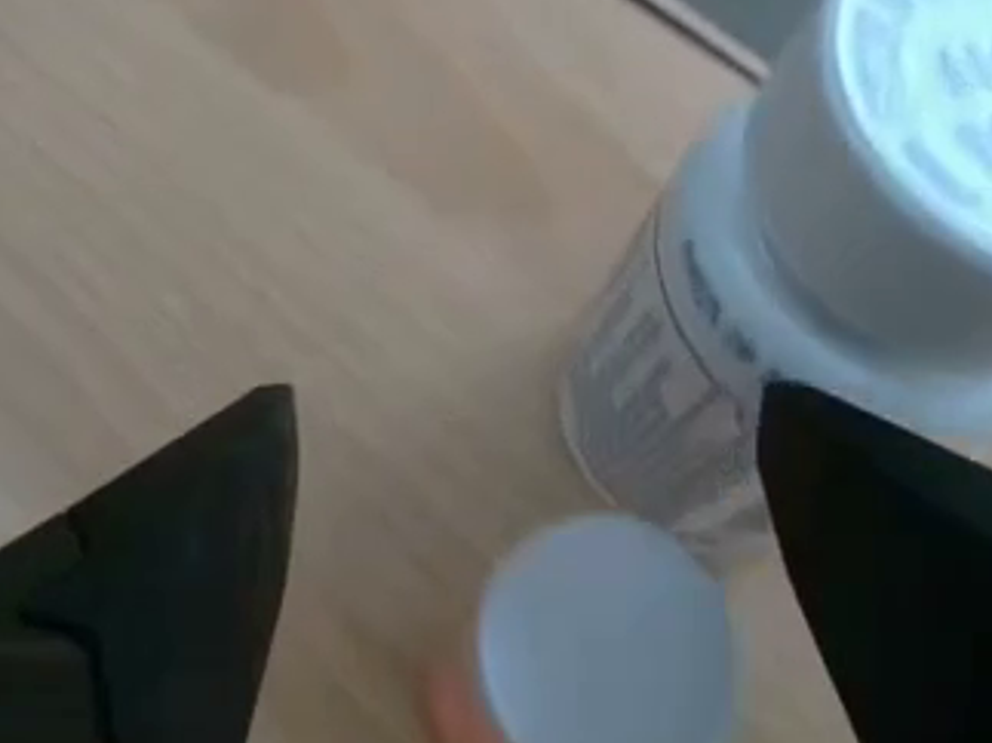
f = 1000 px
[INFO] the white bottle near (x=892, y=283) left-right relation to gripper: right
[INFO] Tool tip up/down in camera frame to the white bottle near (x=892, y=283): up
[INFO] range to the small orange bottle near (x=591, y=652) from gripper tips: 0.025m
[INFO] the white bottle near (x=892, y=283) distance from lens: 0.090m
